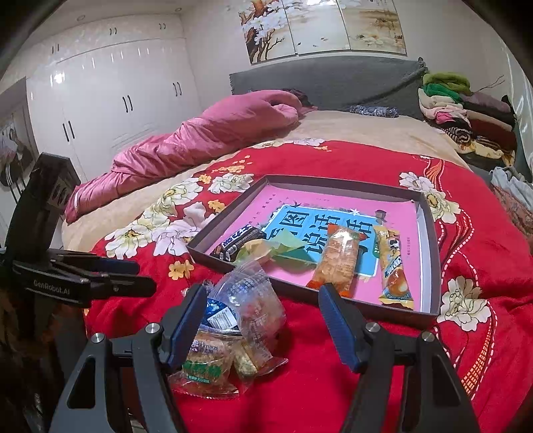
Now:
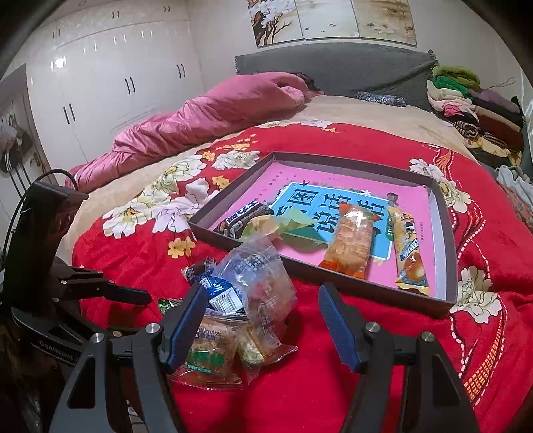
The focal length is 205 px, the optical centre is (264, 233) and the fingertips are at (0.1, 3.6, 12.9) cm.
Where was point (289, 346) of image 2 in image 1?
[280, 358]
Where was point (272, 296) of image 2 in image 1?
[261, 315]
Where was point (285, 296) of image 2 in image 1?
[273, 314]
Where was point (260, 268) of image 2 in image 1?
[250, 290]
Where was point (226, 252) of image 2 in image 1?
[221, 275]
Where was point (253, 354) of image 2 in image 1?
[247, 366]
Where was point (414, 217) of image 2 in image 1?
[400, 233]
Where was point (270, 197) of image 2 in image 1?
[263, 220]
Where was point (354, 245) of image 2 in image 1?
[339, 265]
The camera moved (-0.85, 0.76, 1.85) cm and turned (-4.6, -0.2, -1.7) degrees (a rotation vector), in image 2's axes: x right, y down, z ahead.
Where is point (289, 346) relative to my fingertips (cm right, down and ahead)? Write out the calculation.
Same point in image 1: (280, 358)
Lens distortion: too large to triangulate
Depth by eye ≈ 14.2 cm
Right of the camera ≈ 2.0 cm
Down from the camera ≈ 8.8 cm
Offset = (right, down, depth) - fingertips = (2.0, 8.8, 14.2) - (0.1, 3.6, 12.9) = (1.9, 5.2, 1.3) cm
Between the fingers? no
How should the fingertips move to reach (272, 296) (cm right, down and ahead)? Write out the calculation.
Same point in image 1: (261, 315)
Lens distortion: small
Without the rotation = (261, 315) rotated by (4.6, 0.2, 1.7) degrees = (260, 296)
Disparity in x = 260 - 272 = -12 px
Pixels from centre = 260 - 264 = -4 px
Depth = (focal length * move right - pixels from centre * move ahead) / disparity = (205 * (-0.85) - (-4) * 1.85) / (-12) = (-174.25 - (-7.4)) / (-12) = -166.85 / (-12) = 13.9 cm
Right of the camera ≈ 0.5 cm
Down from the camera ≈ 4.5 cm
Offset = (right, down, depth) - fingertips = (0.5, 4.5, 13.9) - (0.1, 3.6, 12.9) = (0.4, 0.9, 1.0) cm
Between the fingers? maybe
